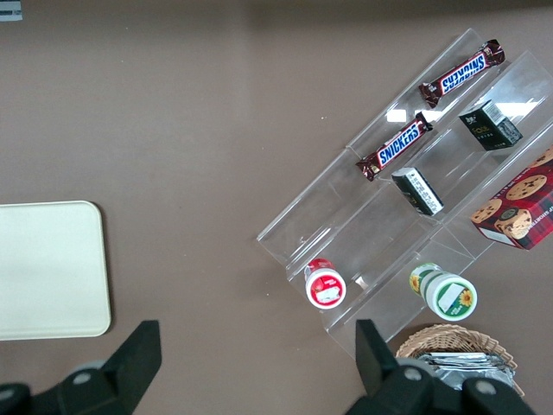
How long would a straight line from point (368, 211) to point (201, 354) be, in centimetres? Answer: about 40.8 cm
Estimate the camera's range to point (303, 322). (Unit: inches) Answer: about 25.2 in
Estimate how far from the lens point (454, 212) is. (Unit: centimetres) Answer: about 48.3 cm
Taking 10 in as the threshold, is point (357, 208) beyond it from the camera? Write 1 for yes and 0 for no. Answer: 1
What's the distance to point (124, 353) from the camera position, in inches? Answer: about 4.5 in
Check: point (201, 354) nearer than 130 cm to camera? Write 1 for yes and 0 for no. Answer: 1
